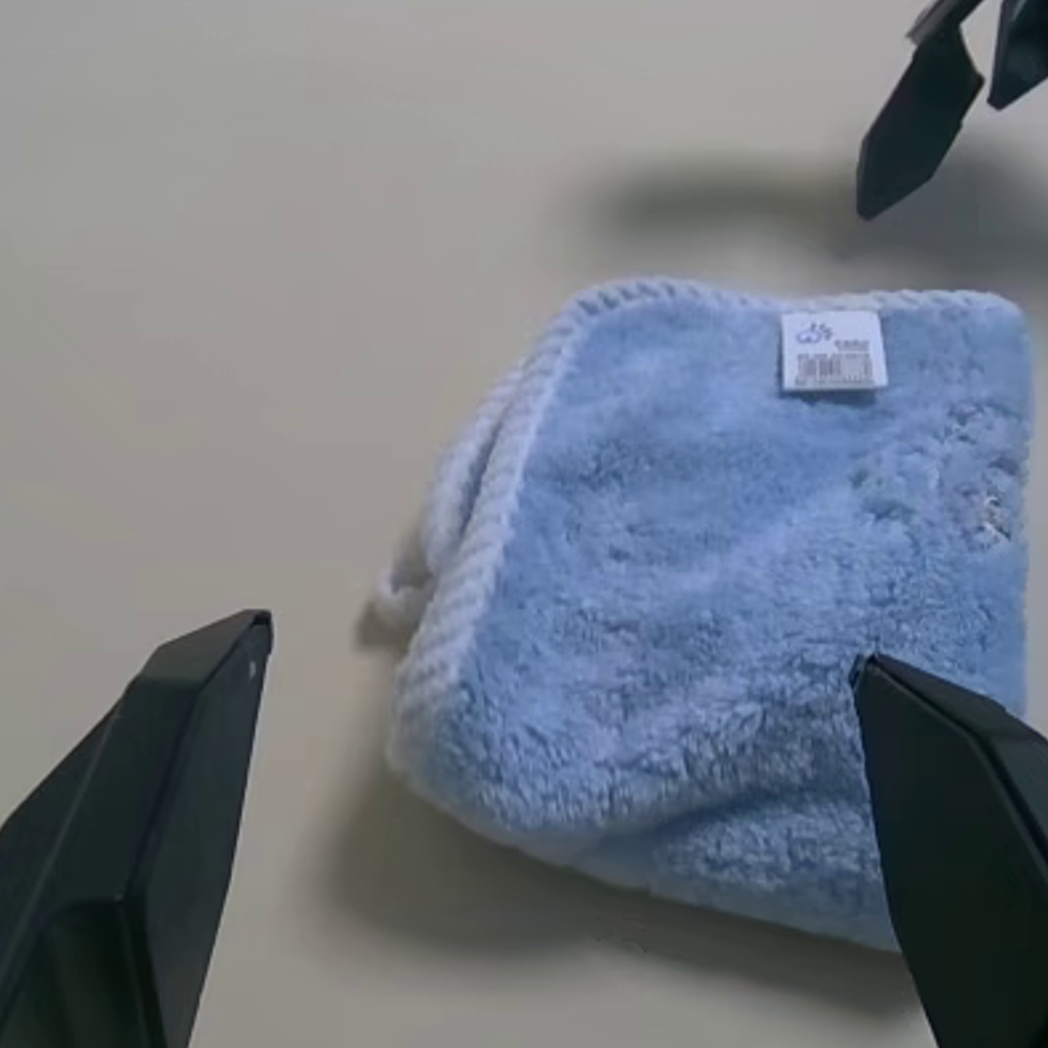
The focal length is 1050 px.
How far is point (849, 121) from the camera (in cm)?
38.2
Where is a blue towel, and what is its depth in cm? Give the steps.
Location: (663, 549)
Endpoints: (379, 597), (1022, 623)
Apparent size = √((1022 - 379)² + (623 - 597)²) = 644 px
True size ≈ 14.3 cm
Depth = focal length × true size / apparent size = 1050 × 14.3 / 644 = 23.3 cm
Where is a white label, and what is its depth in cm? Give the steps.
Location: (833, 349)
Endpoints: (783, 351), (881, 351)
Apparent size = 881 - 783 = 98 px
True size ≈ 2.5 cm
Depth = focal length × true size / apparent size = 1050 × 2.5 / 98 = 26.8 cm
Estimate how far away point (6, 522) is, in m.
0.28
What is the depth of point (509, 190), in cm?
36.6
